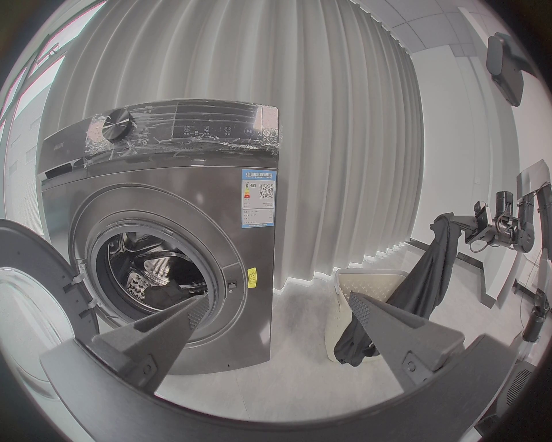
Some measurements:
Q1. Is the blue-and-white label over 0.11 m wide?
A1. No.

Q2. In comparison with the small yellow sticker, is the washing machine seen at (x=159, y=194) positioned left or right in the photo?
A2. left

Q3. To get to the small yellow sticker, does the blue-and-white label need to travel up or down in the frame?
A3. down

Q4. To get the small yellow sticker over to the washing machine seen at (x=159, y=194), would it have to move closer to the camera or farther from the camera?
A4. closer

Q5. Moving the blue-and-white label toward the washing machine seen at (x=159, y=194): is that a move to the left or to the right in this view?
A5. left

